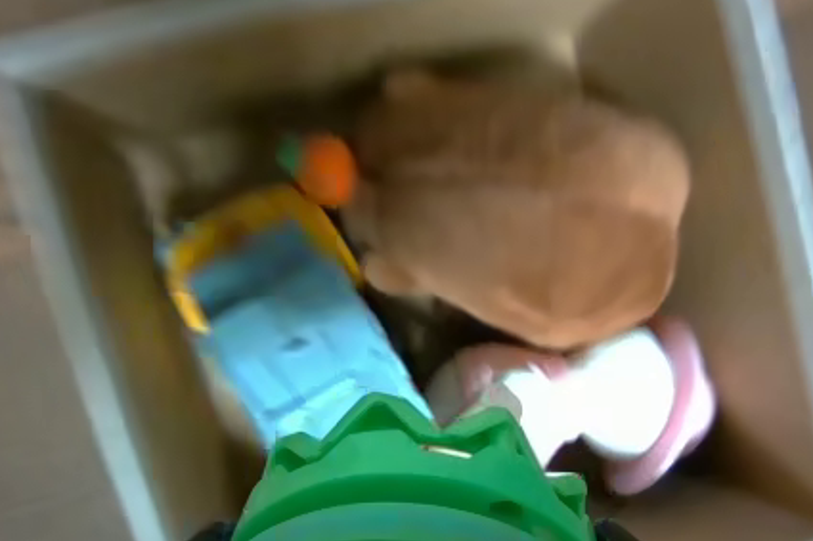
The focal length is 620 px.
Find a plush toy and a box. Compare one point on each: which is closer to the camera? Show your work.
Plush toy: at (515, 207), depth: about 17.0 cm
Box: at (756, 519), depth: about 20.2 cm
Compare the depths: 17.0 < 20.2
Closer: plush toy
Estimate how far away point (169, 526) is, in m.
0.16
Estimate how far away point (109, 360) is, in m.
0.15
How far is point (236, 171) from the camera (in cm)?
24.1
